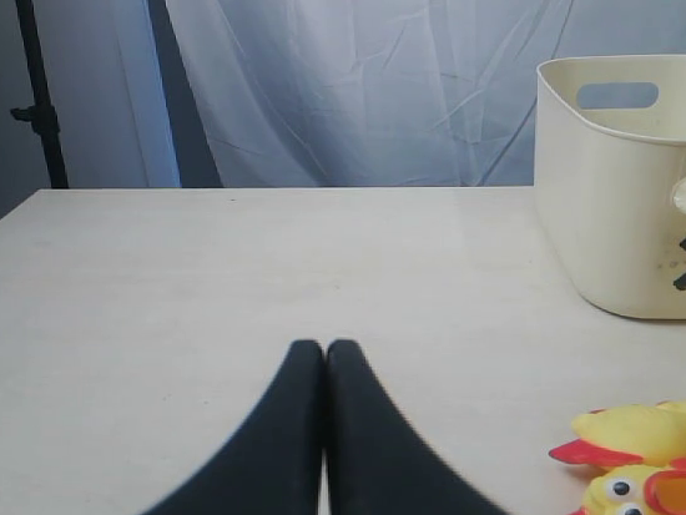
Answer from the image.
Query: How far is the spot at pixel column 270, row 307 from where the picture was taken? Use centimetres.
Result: Around 49.7 cm.
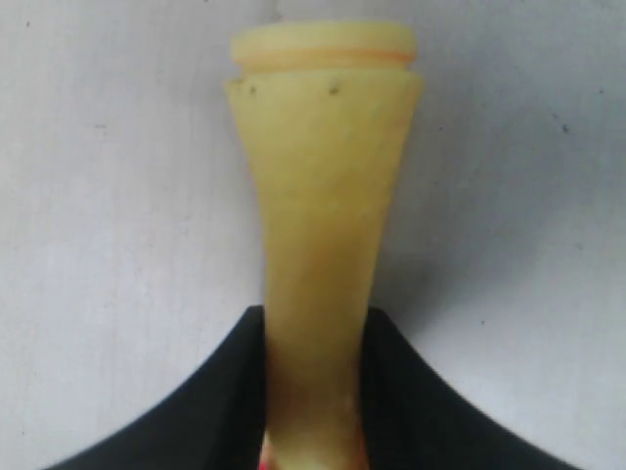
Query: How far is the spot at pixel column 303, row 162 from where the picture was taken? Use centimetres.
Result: Around 8.9 cm.
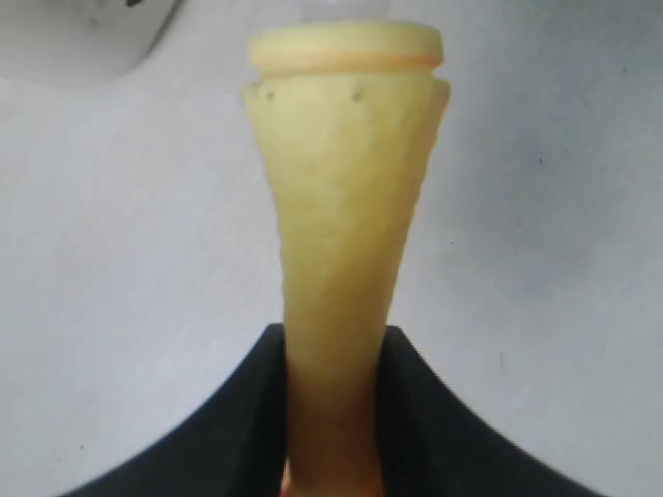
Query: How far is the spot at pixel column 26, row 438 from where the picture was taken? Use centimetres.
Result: Around 26.3 cm.
